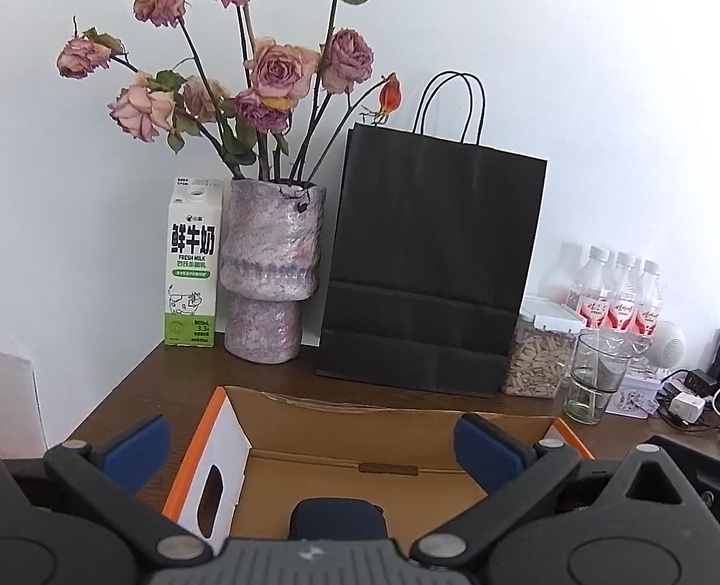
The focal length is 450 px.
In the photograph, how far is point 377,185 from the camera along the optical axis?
0.541 meters

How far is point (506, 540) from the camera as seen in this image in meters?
0.060

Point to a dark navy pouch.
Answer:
(338,517)

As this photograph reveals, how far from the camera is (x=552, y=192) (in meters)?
0.637

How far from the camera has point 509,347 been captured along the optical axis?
0.583 m

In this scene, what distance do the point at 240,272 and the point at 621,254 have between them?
590mm

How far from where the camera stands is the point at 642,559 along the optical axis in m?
0.049

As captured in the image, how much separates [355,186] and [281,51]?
194 mm

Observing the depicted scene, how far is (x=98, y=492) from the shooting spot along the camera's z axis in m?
0.067

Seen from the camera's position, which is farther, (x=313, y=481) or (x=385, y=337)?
(x=385, y=337)

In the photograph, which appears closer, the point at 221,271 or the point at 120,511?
the point at 120,511

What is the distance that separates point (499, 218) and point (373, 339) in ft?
0.735

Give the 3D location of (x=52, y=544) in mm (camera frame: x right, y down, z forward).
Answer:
(-45, 38, 47)

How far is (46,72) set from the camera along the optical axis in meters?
0.566

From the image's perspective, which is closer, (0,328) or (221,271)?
(221,271)

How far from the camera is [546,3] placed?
0.556 m

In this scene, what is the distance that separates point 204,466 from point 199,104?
17.23 inches

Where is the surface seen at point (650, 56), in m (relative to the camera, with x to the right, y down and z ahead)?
(0.516, -0.407, 0.572)
